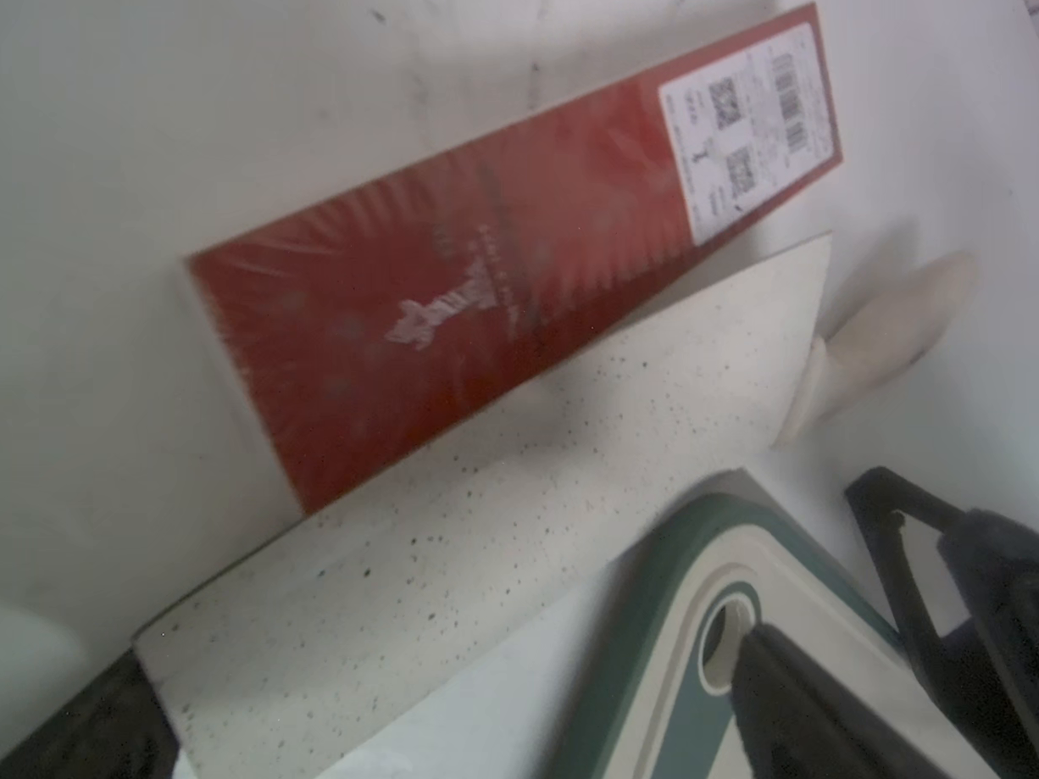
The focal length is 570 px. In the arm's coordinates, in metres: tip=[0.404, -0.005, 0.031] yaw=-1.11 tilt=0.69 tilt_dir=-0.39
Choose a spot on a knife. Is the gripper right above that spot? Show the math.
Knife: pixel (451, 560)
Spot straight below the gripper: (413, 600)
Offset right in the image ≈ 0.008 m
Offset up in the image ≈ 0.005 m
Image right, in the arm's axes = (cos(yaw), sin(yaw)) = (cos(-1.11), sin(-1.11)) = (0.445, -0.896)
Image up, in the arm's axes = (-sin(yaw), cos(yaw)) = (0.896, 0.445)
Move = offset right × image right + offset up × image up = 0.008 × (0.445, -0.896) + 0.005 × (0.896, 0.445) = (0.008, -0.005) m
Goal = tip + move = (0.404, -0.005) + (0.008, -0.005) = (0.412, -0.010) m
Distance to move = √(0.008² + (-0.005)²) = 0.009 m
Lined up (within 0.02 m)? 0.009 < 0.02, so yes
